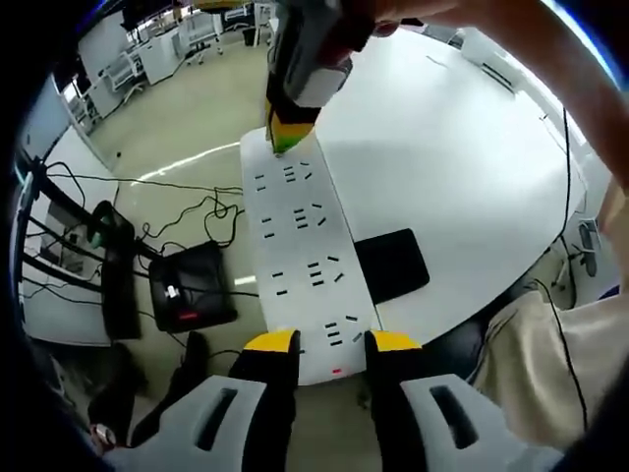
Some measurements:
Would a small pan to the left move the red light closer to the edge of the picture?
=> no
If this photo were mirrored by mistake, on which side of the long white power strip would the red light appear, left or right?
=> right
